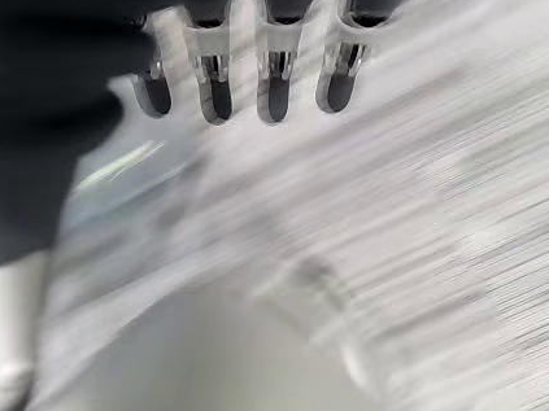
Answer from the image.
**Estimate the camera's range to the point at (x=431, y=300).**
54.6 centimetres

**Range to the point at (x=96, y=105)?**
9.3 centimetres

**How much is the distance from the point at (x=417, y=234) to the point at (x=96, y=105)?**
52.4 centimetres

